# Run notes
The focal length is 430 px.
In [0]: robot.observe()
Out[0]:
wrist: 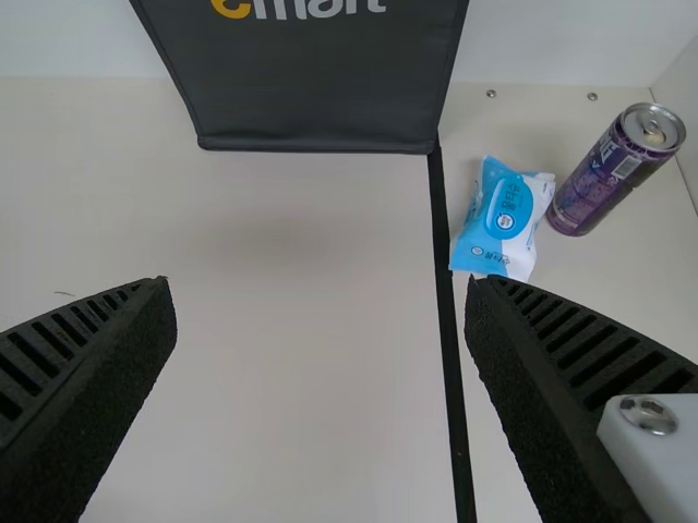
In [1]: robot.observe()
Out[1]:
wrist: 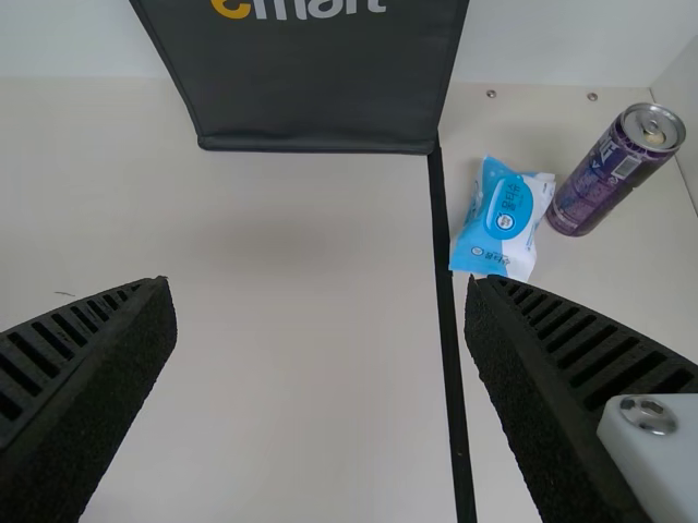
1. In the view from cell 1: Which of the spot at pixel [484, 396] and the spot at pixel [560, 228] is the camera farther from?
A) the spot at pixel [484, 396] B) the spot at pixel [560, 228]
B
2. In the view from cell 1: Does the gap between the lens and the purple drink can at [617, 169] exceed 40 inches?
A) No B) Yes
A
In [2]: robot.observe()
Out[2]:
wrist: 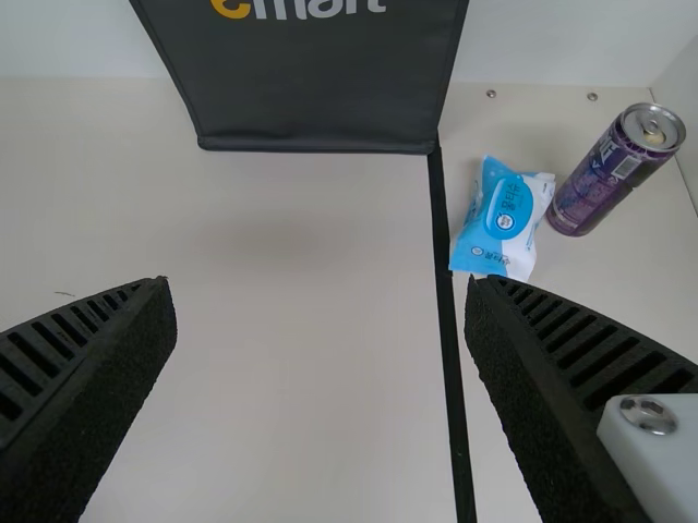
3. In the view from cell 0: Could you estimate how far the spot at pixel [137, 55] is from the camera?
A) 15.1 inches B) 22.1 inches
B
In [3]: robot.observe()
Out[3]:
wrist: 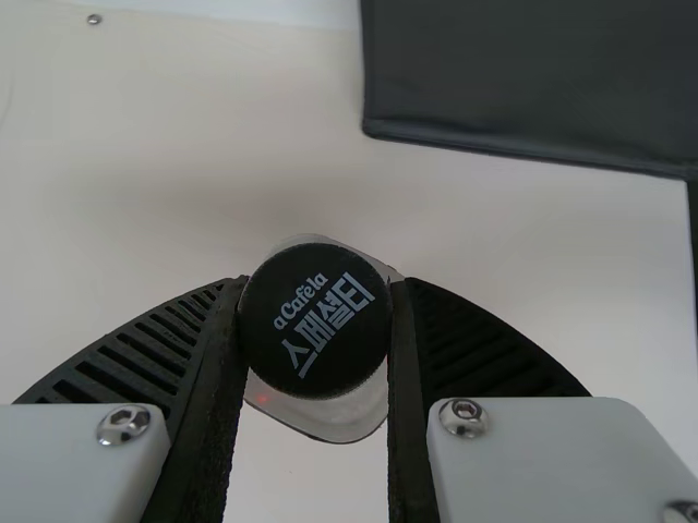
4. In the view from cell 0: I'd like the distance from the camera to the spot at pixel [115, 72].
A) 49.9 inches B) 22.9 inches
B
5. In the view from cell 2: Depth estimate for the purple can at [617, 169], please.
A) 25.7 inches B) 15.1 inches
B
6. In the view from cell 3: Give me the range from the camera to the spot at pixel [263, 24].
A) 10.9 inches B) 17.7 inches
B
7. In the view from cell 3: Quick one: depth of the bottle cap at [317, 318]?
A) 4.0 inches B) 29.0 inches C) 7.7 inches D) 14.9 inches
A
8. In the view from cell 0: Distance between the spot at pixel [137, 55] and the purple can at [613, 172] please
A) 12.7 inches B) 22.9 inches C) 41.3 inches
B
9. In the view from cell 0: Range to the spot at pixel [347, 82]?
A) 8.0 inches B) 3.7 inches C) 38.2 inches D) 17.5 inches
D
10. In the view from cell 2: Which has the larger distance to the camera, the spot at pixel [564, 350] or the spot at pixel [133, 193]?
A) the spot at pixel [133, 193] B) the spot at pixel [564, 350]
A
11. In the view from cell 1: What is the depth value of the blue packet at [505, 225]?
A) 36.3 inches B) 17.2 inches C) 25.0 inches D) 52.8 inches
B
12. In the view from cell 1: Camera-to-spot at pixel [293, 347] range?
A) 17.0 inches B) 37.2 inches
A
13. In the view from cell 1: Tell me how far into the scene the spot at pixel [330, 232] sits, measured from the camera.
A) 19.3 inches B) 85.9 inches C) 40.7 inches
A
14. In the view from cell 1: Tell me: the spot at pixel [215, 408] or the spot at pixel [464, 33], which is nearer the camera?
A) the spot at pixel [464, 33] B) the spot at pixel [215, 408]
B
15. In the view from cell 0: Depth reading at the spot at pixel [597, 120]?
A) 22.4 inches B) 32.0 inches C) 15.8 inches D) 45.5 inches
A
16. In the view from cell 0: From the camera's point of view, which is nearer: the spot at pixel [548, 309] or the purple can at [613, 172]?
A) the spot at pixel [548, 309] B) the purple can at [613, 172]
A
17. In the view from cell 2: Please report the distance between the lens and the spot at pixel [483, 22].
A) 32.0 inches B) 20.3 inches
B
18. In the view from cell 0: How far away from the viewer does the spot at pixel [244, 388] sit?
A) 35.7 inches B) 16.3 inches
B
